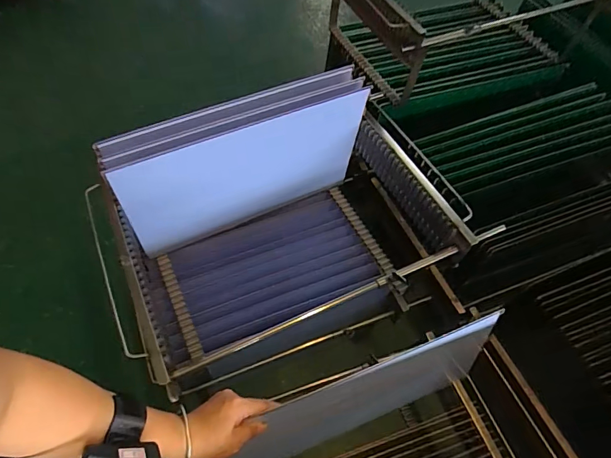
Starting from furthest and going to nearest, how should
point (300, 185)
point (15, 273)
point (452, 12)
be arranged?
point (452, 12) > point (15, 273) > point (300, 185)

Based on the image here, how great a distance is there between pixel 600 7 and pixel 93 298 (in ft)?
4.941

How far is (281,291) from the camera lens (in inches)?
33.10

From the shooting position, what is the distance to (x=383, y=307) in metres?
0.947

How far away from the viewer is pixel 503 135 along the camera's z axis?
97.8 cm

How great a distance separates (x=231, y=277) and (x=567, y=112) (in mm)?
869

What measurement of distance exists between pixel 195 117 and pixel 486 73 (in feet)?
2.701

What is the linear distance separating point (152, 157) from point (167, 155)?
0.023 meters

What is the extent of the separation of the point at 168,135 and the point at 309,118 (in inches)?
9.32

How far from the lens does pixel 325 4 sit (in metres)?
1.877

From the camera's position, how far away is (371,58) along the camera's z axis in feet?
3.554

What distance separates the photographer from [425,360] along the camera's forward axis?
77.7cm

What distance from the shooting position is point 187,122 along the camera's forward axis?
2.199 feet

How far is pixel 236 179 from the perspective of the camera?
0.744 m

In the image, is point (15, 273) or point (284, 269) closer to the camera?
point (284, 269)

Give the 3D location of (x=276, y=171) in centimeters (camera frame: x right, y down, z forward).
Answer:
(-5.7, -10.8, 76.6)

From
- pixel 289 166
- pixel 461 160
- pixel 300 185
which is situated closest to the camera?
pixel 289 166

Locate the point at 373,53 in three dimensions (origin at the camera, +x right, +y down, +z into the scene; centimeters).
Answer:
(17.1, -45.2, 108.0)

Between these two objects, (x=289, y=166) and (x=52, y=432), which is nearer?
(x=52, y=432)

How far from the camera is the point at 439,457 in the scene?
71.3cm

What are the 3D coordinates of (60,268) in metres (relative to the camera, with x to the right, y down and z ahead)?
(-0.669, 0.107, 1.065)

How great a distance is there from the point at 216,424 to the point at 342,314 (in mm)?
486

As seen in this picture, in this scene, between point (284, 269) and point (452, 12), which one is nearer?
point (284, 269)
